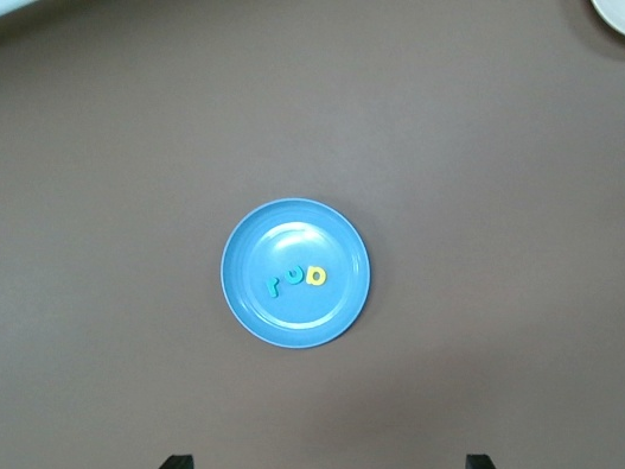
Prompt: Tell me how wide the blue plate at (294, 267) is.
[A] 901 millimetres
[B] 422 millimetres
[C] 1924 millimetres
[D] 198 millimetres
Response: D

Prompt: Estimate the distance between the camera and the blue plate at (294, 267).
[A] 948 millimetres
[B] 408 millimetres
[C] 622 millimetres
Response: C

